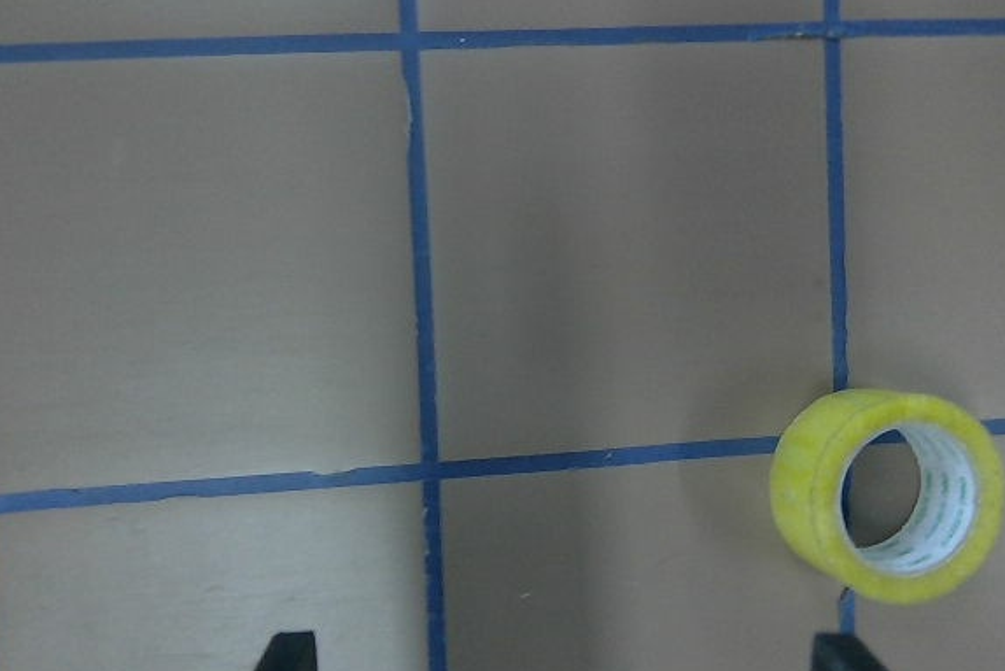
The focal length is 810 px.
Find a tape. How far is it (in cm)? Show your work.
Pixel: (948, 536)
Edges: (874, 598), (898, 393)
Apparent size = √((898 - 874)² + (598 - 393)²) = 206 px
Physical size ≈ 11.1 cm
Distance = focal length × physical size / apparent size = 810 × 11.1 / 206 = 43.6 cm
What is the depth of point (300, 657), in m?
0.135
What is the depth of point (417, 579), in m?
0.458
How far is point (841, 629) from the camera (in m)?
0.485
